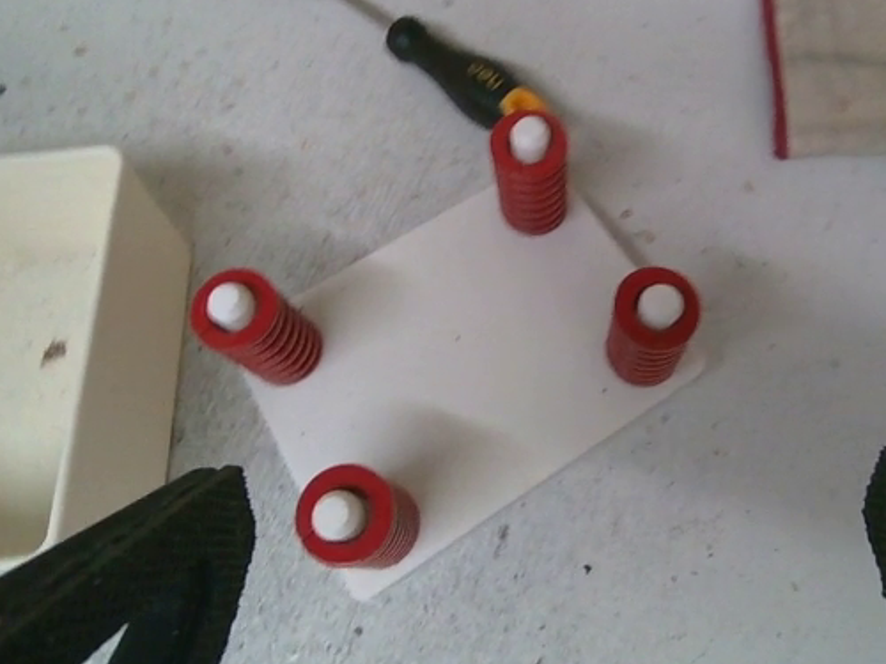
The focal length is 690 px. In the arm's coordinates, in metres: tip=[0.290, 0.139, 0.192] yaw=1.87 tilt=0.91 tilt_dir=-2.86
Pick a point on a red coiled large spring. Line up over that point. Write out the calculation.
Red coiled large spring: at (654, 324)
Going straight down, the gripper lands at: (542, 546)
Gap right in the image ≈ 0.036 m
Gap up in the image ≈ 0.067 m
Image right, in the arm's axes = (cos(yaw), sin(yaw)) = (cos(1.87), sin(1.87)) = (-0.295, 0.956)
Image up, in the arm's axes = (-sin(yaw), cos(yaw)) = (-0.956, -0.295)
Move = gap right × image right + gap up × image up = 0.036 × (-0.295, 0.956) + 0.067 × (-0.956, -0.295) = (-0.075, 0.015) m
Goal = tip + move = (0.290, 0.139) + (-0.075, 0.015) = (0.215, 0.154) m
Length of the move = √((-0.075)² + 0.015²) = 0.076 m
Lined up before the move (within 0.02 m)? 0.076 ≥ 0.02, so no
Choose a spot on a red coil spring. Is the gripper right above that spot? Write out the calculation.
Red coil spring: at (275, 346)
Going straight down, the gripper lands at: (542, 546)
Gap right in the image ≈ -0.096 m
Gap up in the image ≈ 0.063 m
Image right, in the arm's axes = (cos(yaw), sin(yaw)) = (cos(1.87), sin(1.87)) = (-0.295, 0.956)
Image up, in the arm's axes = (-sin(yaw), cos(yaw)) = (-0.956, -0.295)
Move = gap right × image right + gap up × image up = -0.096 × (-0.295, 0.956) + 0.063 × (-0.956, -0.295) = (-0.032, -0.110) m
Goal = tip + move = (0.290, 0.139) + (-0.032, -0.110) = (0.258, 0.029) m
Length of the move = √((-0.032)² + (-0.110)²) = 0.115 m
Lined up (within 0.02 m)? 0.115 ≥ 0.02, so no
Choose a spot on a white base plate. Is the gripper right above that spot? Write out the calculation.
White base plate: at (465, 381)
Going straight down, the gripper lands at: (542, 546)
Gap right in the image ≈ -0.033 m
Gap up in the image ≈ 0.065 m
Image right, in the arm's axes = (cos(yaw), sin(yaw)) = (cos(1.87), sin(1.87)) = (-0.295, 0.956)
Image up, in the arm's axes = (-sin(yaw), cos(yaw)) = (-0.956, -0.295)
Move = gap right × image right + gap up × image up = -0.033 × (-0.295, 0.956) + 0.065 × (-0.956, -0.295) = (-0.052, -0.051) m
Goal = tip + move = (0.290, 0.139) + (-0.052, -0.051) = (0.238, 0.088) m
Length of the move = √((-0.052)² + (-0.051)²) = 0.073 m
Lined up (within 0.02 m)? 0.073 ≥ 0.02, so no
